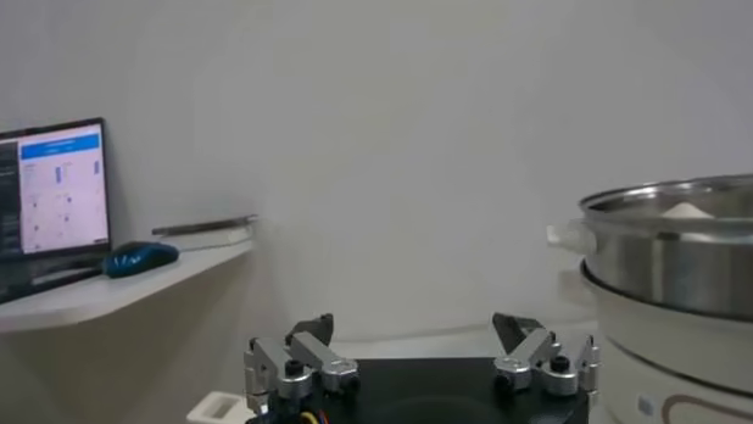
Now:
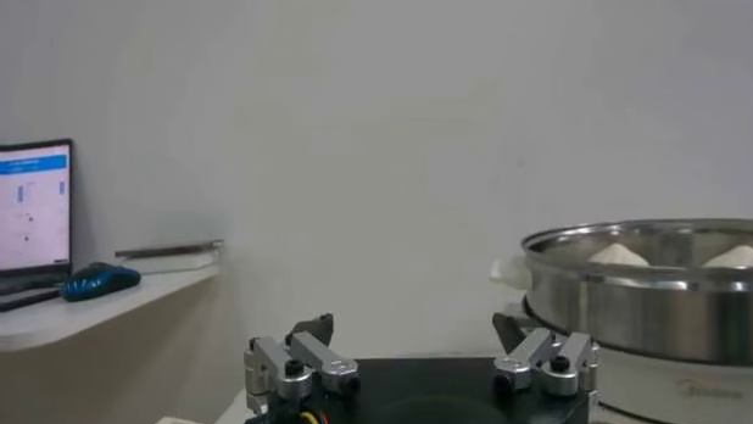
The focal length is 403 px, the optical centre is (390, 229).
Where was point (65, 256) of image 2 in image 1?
[104, 235]
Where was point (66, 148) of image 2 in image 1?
[98, 127]
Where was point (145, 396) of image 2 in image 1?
[189, 371]
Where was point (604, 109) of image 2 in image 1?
[661, 56]
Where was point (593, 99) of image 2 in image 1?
[649, 46]
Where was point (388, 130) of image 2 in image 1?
[422, 93]
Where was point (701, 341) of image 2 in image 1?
out of view
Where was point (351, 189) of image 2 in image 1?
[385, 157]
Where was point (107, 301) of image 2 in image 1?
[148, 277]
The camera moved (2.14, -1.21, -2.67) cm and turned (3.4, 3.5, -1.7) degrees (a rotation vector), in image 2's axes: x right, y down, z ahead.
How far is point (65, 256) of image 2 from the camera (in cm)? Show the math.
Match in image 1: (104, 235)
Lens distortion: small
With the camera's turn undone = (104, 235) rotated by (-3.4, -3.5, 1.7) degrees = (64, 251)
Shift in y = 251 − 256 = -5 px, too small to triangulate
Estimated depth ≈ 70.4 cm
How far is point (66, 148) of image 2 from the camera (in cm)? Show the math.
Match in image 1: (98, 127)
Lens distortion: small
With the camera's turn undone = (98, 127) rotated by (-3.4, -3.5, 1.7) degrees = (66, 139)
Shift in y = 139 − 148 = -9 px, too small to triangulate
Estimated depth ≈ 72.8 cm
